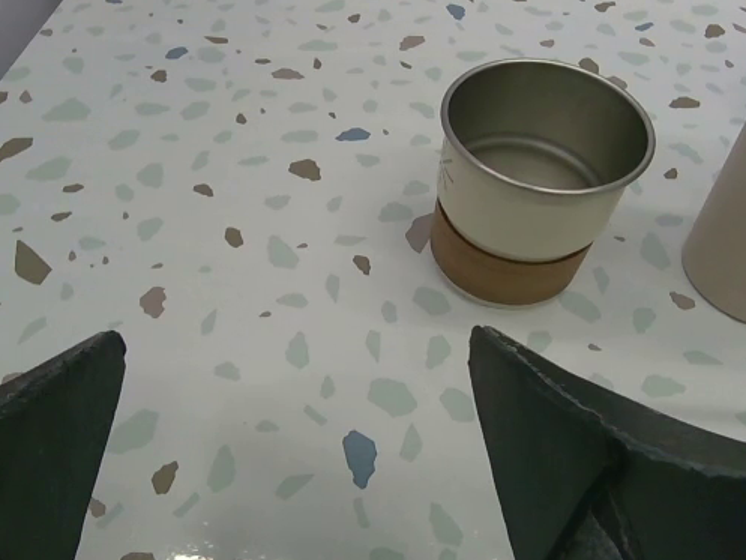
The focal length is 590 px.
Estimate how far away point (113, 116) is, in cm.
35.1
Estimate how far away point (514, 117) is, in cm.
26.1
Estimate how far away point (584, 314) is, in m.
0.259
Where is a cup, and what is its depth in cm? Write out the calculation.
Location: (547, 146)
Opposite edges: (448, 276), (586, 70)
Size in the image = √((586 − 448)² + (276 − 70)²) = 248 px
True size ≈ 10.2 cm
Depth = focal length × true size ÷ size in the image = 590 × 10.2 ÷ 248 = 24.3 cm
